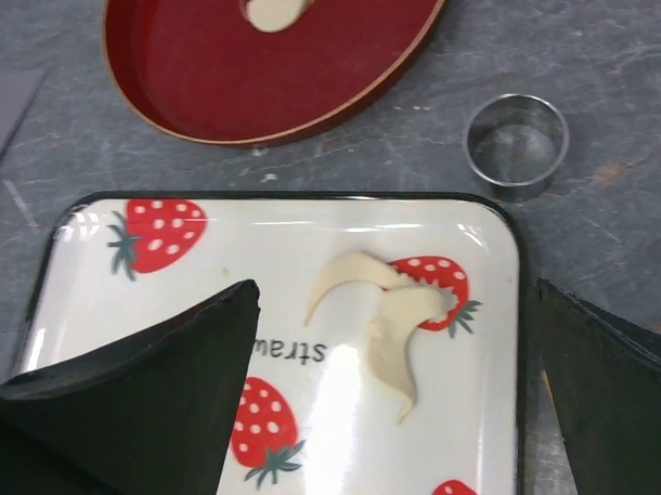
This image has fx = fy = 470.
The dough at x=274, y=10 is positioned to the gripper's left.
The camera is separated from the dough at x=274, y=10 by 38.0 cm.
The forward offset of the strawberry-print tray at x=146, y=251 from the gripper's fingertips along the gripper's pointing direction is 13.0 cm.
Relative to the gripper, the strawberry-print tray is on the left.
